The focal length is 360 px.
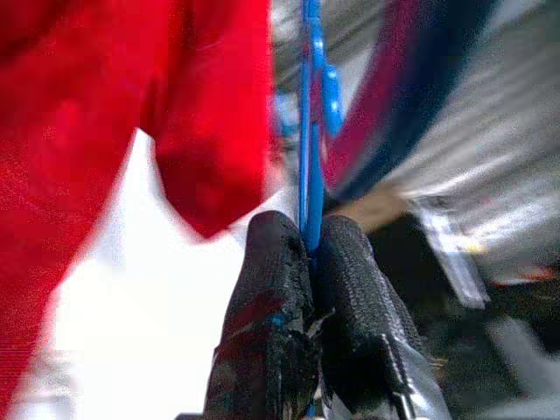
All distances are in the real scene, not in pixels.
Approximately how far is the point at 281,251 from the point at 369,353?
25 millimetres

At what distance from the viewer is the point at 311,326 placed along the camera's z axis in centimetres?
6.2

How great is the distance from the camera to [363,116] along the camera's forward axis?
0.055 m

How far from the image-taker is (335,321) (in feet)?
0.201

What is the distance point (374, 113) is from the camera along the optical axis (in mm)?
53

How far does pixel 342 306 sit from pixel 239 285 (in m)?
0.020

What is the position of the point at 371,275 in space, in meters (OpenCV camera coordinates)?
(0.018, 0.013, 0.067)

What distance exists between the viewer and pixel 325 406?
0.063 meters

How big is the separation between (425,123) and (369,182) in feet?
0.041

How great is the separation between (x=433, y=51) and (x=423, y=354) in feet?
0.154

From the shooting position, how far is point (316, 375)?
0.198 feet

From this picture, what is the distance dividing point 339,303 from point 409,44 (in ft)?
0.140

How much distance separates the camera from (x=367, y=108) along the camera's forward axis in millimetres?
54

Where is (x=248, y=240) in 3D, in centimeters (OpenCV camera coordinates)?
(-0.6, 0.7, 8.0)

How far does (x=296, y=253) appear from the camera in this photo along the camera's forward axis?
7.4 cm

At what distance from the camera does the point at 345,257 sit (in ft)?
0.234

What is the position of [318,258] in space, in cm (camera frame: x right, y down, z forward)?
(0.9, 1.1, 7.7)
